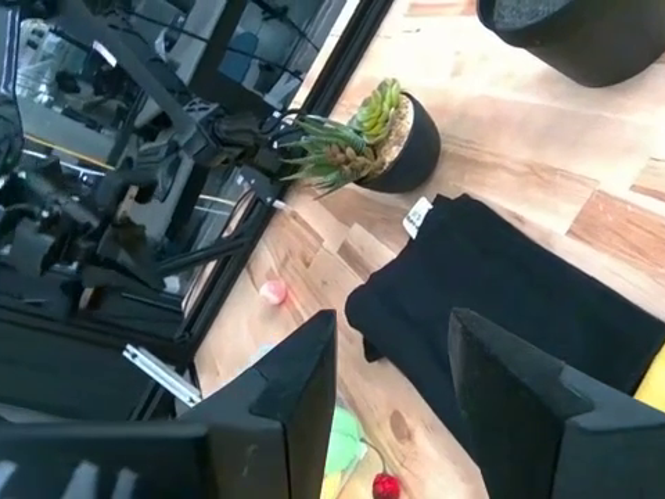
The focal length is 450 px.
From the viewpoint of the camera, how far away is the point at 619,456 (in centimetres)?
4.6

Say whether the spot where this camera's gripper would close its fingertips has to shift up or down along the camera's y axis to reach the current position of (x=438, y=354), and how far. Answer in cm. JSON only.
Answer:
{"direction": "down", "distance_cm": 6.3}

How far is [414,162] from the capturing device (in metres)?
0.43

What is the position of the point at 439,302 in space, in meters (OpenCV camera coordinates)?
(0.087, 0.043, 0.361)

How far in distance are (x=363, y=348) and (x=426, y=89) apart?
30.3 cm

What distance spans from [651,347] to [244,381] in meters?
0.25

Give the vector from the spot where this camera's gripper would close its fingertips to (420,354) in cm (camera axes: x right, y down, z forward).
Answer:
(5.4, 6.5, 24.8)

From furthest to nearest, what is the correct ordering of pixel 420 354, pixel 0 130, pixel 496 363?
pixel 0 130
pixel 420 354
pixel 496 363

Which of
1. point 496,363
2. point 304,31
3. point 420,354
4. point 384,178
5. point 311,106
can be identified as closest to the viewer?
point 496,363

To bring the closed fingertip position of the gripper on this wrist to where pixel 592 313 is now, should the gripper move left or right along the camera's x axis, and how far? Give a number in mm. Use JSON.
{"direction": "right", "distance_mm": 141}

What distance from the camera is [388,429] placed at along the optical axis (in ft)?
1.23

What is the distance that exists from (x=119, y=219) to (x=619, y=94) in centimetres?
46.8

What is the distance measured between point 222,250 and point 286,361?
2.224 ft

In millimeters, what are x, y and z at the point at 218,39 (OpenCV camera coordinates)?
(-280, -516, 1117)

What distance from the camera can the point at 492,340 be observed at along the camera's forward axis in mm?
84

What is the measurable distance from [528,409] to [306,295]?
498mm

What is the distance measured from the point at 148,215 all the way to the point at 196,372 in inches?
23.52

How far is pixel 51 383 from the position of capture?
2.56m

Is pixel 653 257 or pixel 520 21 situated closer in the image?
pixel 653 257

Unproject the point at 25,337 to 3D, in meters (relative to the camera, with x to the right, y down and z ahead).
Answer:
(-0.434, 0.125, 0.655)

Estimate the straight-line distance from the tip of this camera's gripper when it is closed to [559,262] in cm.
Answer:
23.8

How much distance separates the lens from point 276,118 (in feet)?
2.57

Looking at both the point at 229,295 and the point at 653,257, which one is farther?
the point at 229,295

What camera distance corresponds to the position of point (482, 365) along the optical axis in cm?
8.1

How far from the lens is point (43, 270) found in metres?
0.46

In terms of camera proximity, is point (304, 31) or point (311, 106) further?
point (304, 31)

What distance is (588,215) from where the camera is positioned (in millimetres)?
301
